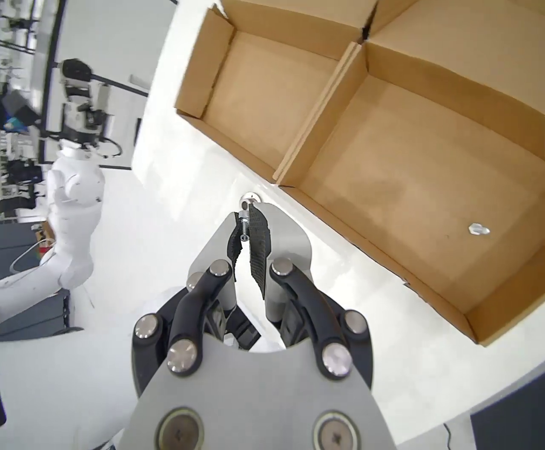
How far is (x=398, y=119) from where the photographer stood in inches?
10.80

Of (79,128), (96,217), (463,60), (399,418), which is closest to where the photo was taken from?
(463,60)

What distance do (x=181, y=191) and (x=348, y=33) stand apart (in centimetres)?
50.0

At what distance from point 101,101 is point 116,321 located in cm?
46.3

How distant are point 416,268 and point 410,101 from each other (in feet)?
0.77

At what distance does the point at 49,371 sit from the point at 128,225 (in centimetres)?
237.3

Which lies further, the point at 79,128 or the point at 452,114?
the point at 79,128

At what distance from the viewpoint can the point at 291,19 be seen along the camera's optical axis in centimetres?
30.2

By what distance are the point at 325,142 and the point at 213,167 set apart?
10.65 inches

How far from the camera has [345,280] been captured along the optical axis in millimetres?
340

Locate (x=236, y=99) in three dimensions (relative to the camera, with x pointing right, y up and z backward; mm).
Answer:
(-51, 257, -433)

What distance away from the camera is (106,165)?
873 mm

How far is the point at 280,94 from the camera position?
1.232ft

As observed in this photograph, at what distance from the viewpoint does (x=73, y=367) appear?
1.113 feet

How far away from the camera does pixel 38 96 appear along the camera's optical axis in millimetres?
603

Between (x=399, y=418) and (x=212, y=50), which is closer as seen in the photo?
(x=399, y=418)

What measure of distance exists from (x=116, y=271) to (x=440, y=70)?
3.34m

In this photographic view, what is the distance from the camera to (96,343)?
0.39 metres

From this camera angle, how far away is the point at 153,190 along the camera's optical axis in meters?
0.66

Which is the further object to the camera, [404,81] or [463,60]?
[404,81]

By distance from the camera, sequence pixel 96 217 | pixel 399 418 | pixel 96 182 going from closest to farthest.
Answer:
pixel 399 418 < pixel 96 182 < pixel 96 217

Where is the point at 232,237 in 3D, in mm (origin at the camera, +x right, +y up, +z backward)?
(-15, -10, -109)

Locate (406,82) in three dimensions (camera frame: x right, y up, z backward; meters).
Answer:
(0.195, 0.180, -0.250)
